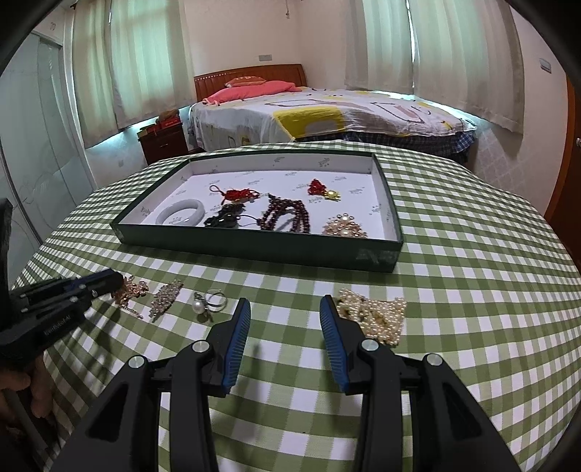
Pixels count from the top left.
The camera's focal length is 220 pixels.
Q1. Distance of the gold brooch at pixel 343,227 from the lens?
a) 21.0 cm
b) 12.1 cm
A1. a) 21.0 cm

Q2. Of the rhinestone clip at pixel 166,296 and the bed at pixel 327,113, which sits deeper in the scene?
a) the bed
b) the rhinestone clip
A2. a) the bed

Q3. For my depth test, please say which of the dark green tray at pixel 254,247 and the nightstand at pixel 163,143 is the farther object.
a) the dark green tray
b) the nightstand
A3. b) the nightstand

Q4. Checking: how far is pixel 342,74 from the gold brooch at pixel 343,227?
a) 246.7 cm
b) 113.7 cm
c) 535.4 cm
A4. a) 246.7 cm

Q5. I want to know how far the nightstand at pixel 163,143 is from the rhinestone clip at pixel 166,296.
a) 419.5 cm
b) 218.3 cm
A5. b) 218.3 cm

Q6. Okay, how far behind the round table at pixel 472,291 does pixel 431,224 sit?
a) 11.7 cm
b) 7.3 cm
c) 18.6 cm
A6. b) 7.3 cm

